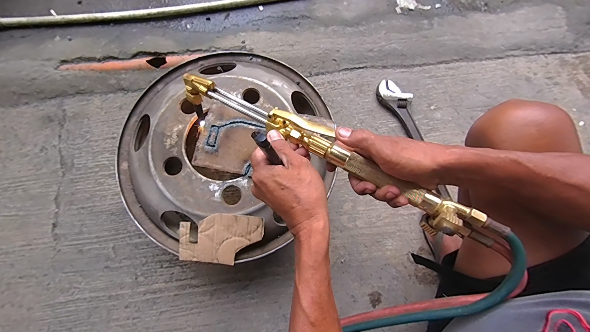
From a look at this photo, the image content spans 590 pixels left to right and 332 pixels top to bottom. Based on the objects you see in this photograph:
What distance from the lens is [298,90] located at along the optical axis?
0.54 metres

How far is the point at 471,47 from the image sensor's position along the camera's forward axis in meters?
0.79

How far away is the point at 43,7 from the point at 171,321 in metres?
0.98

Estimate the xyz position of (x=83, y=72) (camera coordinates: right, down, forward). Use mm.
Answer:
(-591, -260, 711)

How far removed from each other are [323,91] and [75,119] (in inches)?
27.18

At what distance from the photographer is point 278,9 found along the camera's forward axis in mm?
791

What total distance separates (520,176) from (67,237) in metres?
0.89

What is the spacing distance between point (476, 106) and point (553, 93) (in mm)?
269

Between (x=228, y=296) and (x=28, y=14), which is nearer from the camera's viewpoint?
(x=228, y=296)

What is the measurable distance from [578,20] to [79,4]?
1582mm

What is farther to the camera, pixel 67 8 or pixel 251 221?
pixel 67 8

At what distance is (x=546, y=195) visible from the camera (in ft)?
0.92

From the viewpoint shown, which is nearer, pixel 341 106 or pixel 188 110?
pixel 188 110

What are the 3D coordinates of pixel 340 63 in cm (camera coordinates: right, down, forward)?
(13.5, -30.3, 75.7)

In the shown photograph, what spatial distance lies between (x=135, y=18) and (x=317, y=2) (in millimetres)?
552

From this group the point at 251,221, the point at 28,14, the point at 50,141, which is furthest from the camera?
the point at 28,14

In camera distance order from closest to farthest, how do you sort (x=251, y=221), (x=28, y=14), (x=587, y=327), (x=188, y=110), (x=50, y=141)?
(x=587, y=327) < (x=251, y=221) < (x=188, y=110) < (x=50, y=141) < (x=28, y=14)

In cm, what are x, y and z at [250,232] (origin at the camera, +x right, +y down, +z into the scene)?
(-7.9, 11.7, 44.6)

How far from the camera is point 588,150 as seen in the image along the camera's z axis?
75.1 centimetres

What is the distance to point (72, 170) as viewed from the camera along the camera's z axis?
666 mm

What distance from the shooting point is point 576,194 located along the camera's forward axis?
0.27m

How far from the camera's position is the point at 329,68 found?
75.4 cm

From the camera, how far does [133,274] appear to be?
0.61 meters
